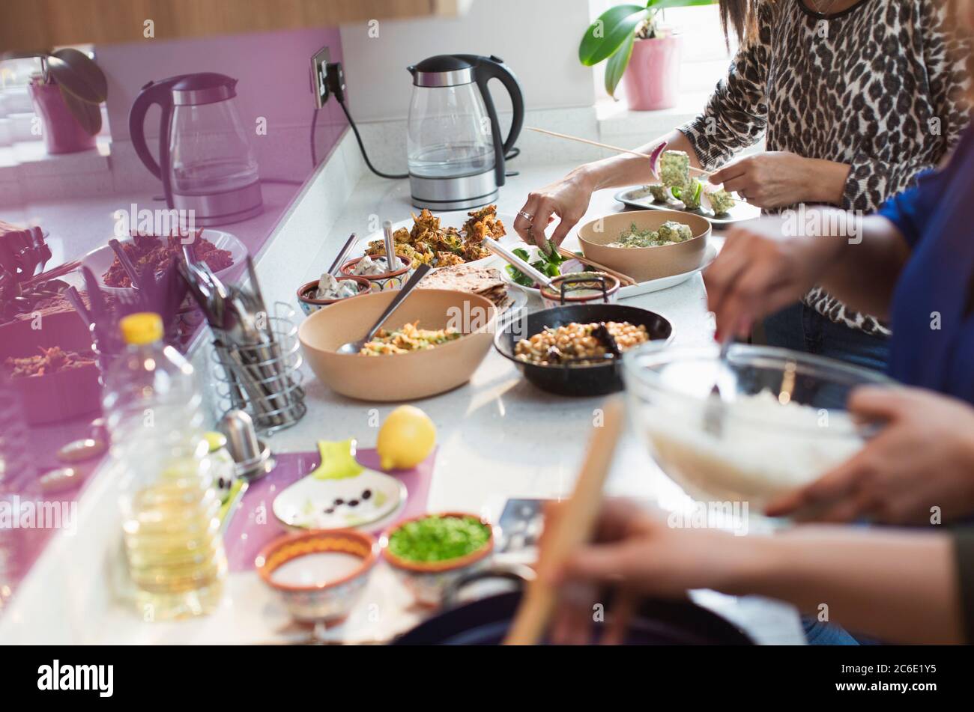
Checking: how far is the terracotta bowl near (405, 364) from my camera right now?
Approx. 1.75 meters.
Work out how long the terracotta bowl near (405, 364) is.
Approx. 0.23 meters.
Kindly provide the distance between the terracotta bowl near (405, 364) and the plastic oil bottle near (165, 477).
Approx. 0.43 meters.
